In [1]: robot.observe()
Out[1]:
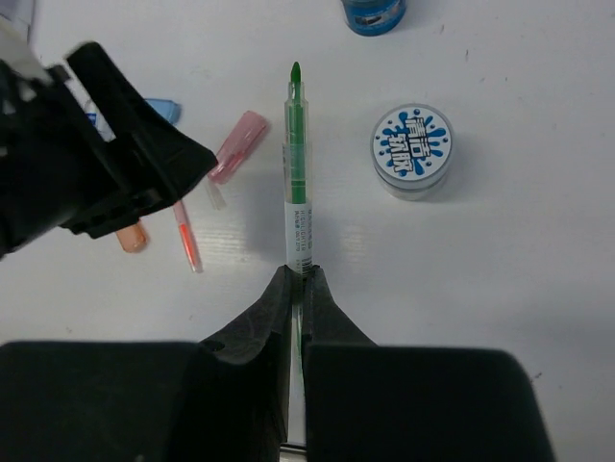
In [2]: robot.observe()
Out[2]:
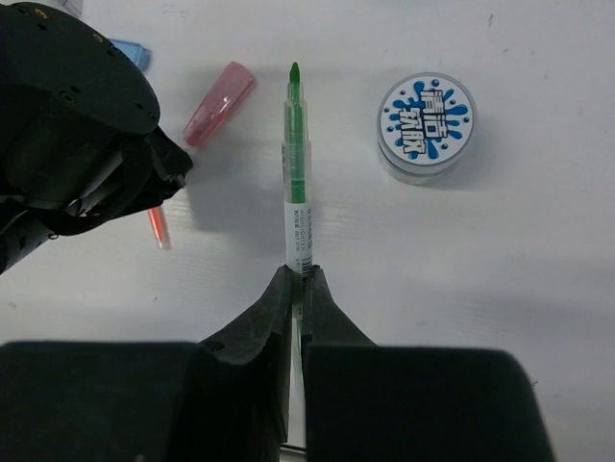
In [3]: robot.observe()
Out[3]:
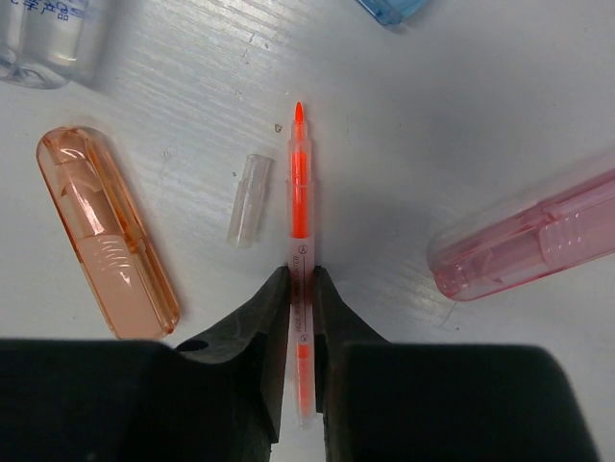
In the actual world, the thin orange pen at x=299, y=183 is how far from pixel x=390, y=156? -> My estimate is 32 mm.
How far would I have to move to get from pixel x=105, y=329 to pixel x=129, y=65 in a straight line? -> I get 111 mm.
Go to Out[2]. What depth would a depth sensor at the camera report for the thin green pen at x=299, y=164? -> I'd say 127 mm.
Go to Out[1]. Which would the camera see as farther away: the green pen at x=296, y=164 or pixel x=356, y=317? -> I think pixel x=356, y=317.
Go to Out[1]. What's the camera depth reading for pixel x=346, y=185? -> Looks like 368 mm.
